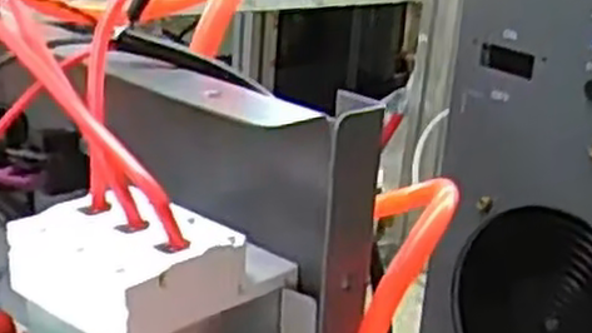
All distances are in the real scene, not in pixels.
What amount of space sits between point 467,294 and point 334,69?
0.973m

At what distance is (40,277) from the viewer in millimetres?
268

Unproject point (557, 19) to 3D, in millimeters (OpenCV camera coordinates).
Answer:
(201, -113, 708)

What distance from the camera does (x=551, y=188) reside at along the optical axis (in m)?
0.731

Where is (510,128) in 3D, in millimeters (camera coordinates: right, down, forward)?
(176, -32, 755)

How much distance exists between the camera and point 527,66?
0.735 metres

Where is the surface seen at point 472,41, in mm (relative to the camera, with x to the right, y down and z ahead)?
(147, -103, 771)

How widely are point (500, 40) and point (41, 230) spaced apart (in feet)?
1.801

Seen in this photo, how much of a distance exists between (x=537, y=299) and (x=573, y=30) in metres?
0.222

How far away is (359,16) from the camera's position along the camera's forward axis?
1.673 metres

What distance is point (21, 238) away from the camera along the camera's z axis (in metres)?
0.272

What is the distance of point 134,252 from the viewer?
0.258 metres

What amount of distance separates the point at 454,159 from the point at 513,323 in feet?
0.494

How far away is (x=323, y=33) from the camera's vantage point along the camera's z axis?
174.0cm

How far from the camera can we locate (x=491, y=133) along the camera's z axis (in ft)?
2.524

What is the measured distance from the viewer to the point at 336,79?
5.714 ft

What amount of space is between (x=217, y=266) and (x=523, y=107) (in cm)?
52.7

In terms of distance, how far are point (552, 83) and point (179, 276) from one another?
0.528 metres
